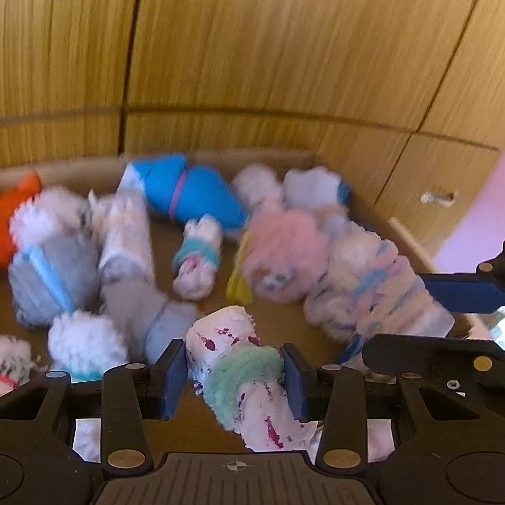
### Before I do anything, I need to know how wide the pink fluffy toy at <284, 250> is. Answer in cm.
5.6 cm.

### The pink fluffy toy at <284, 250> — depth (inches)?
9.0 in.

